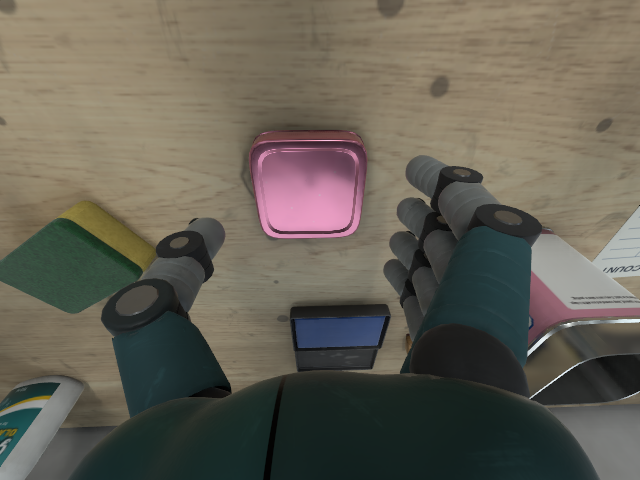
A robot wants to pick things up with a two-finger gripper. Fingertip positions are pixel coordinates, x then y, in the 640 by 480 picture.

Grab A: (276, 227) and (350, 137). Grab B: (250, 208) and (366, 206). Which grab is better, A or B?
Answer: B

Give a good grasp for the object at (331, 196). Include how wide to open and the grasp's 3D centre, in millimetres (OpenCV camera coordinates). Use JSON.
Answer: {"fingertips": [[246, 188], [369, 185]], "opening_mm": 90, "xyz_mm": [-8, -39, 183]}

